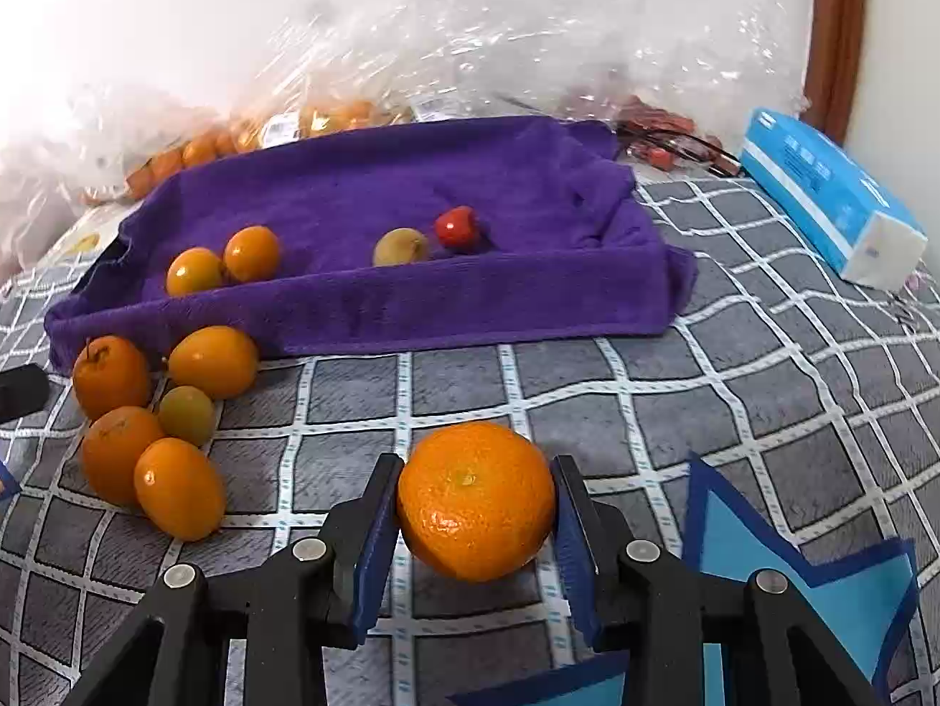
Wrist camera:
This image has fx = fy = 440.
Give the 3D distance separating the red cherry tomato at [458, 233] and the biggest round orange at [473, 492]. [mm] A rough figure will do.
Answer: 156 mm
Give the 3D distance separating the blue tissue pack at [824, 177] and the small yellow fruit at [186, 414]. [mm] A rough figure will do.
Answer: 371 mm
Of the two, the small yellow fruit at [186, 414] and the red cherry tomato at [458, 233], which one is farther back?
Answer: The red cherry tomato
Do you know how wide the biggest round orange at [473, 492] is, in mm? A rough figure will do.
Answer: 37 mm
